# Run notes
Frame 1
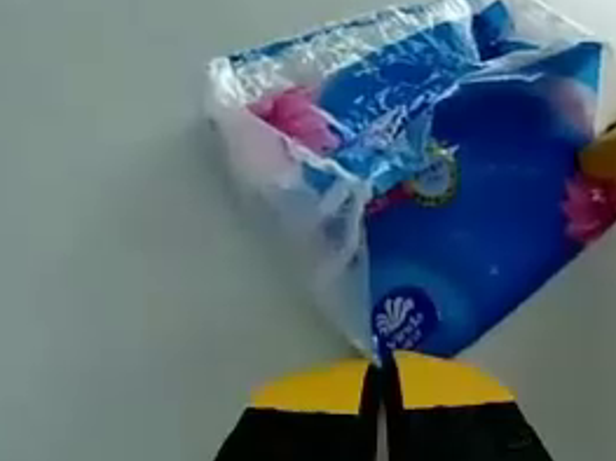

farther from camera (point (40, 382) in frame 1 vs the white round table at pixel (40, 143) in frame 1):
white round table at pixel (40, 143) in frame 1
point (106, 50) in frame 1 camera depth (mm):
154
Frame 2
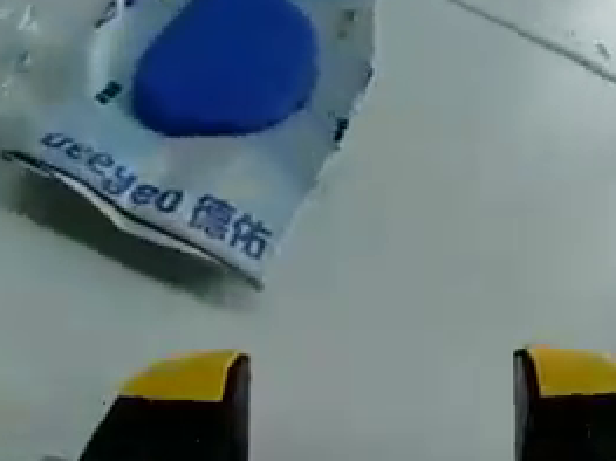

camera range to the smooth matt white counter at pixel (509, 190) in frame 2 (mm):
237
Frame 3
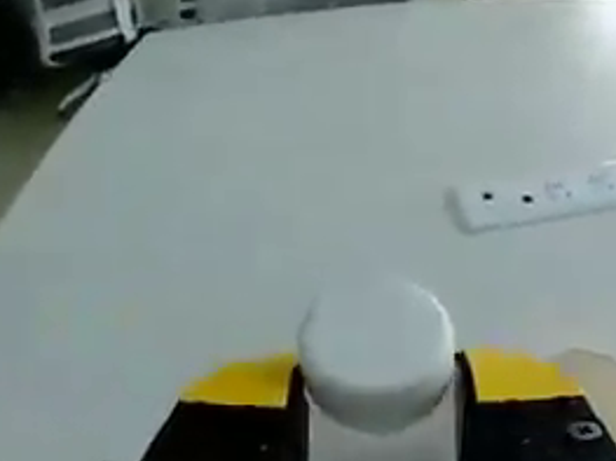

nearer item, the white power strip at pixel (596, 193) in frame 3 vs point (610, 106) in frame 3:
white power strip at pixel (596, 193) in frame 3
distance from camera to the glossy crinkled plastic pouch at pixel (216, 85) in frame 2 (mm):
200
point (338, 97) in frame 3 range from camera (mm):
552
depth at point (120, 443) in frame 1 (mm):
111
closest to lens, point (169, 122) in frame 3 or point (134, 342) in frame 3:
point (134, 342) in frame 3
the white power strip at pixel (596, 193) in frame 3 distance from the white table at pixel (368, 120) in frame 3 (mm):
242
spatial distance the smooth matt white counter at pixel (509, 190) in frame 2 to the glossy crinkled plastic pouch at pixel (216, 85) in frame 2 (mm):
152
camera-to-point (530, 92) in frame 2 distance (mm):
288
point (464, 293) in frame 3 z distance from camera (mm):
317
